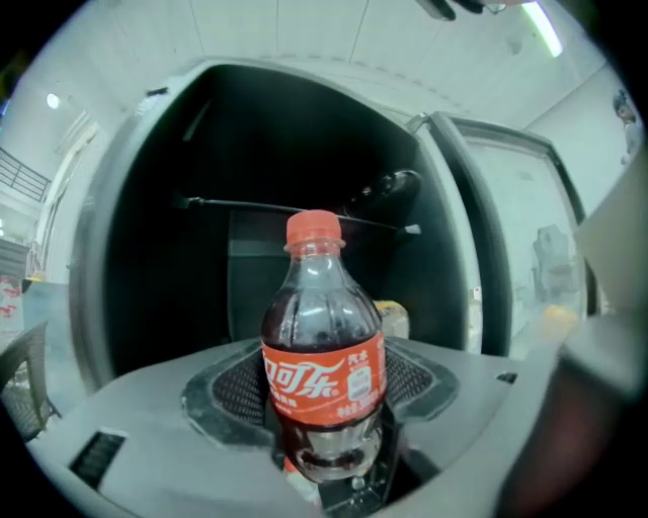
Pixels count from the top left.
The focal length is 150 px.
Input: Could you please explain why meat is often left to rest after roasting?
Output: Resting lets the juices settle back through the meat, so less runs out when it is carved.
Input: I'd like the distance from the camera to the spot at column 310, row 237. Roughly is fine.
Output: about 9 centimeters
Input: From the camera's point of view, is the spot at column 286, row 295 or the soda bottle at pixel column 324, row 344 farther away?
Output: the spot at column 286, row 295
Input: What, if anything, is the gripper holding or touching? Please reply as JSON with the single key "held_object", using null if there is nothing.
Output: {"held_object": "plastic bottle of cola"}
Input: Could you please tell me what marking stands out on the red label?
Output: Large white Chinese characters
Input: Find the depth of the spot at column 449, row 281. Roughly is fine.
Output: about 18 centimeters
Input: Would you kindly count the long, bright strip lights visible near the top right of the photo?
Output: Just one
